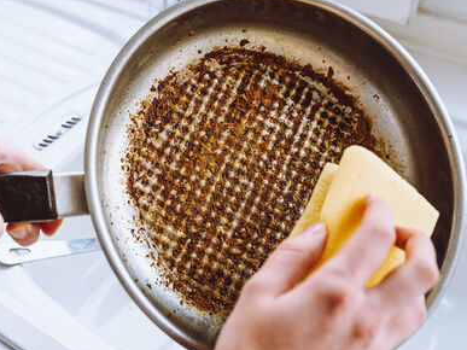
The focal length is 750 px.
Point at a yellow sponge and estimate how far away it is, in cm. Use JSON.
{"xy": [350, 197], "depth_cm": 48.1}
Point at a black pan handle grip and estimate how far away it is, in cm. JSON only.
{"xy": [24, 196], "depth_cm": 52.2}
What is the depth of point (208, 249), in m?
0.581
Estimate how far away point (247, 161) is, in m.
0.591
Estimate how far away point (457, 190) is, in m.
0.548
